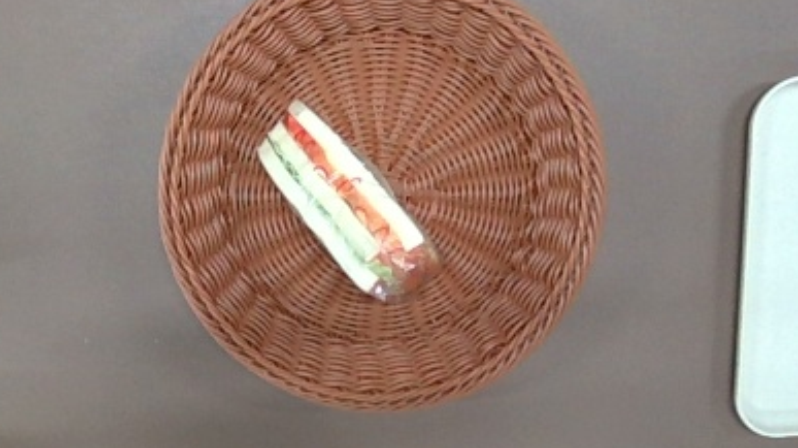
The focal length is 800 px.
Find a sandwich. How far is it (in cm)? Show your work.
Pixel: (345, 203)
Opposite edges: (310, 228), (375, 175)
Apparent size = sqrt((375 - 310)**2 + (228 - 175)**2) = 84 px
Real size ~ 5.1 cm
Distance from the camera = focal length * real size / apparent size = 800 * 5.1 / 84 = 48.6 cm
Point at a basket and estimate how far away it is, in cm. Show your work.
Pixel: (500, 314)
Opposite edges: (159, 184), (605, 184)
Apparent size = 605 - 159 = 446 px
Real size ~ 29.2 cm
Distance from the camera = focal length * real size / apparent size = 800 * 29.2 / 446 = 52.4 cm
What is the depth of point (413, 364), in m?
0.580
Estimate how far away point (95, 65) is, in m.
0.564
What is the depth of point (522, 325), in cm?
55.3
